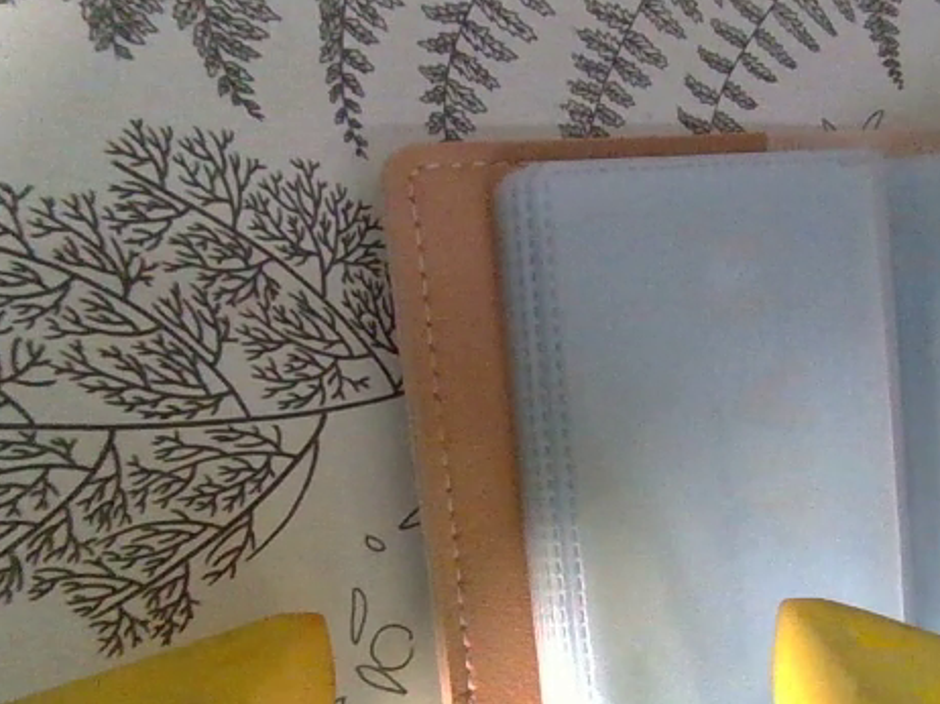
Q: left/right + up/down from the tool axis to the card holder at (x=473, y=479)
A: left 1.0 cm, up 1.5 cm
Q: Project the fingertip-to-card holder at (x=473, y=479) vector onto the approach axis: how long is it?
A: 1.3 cm
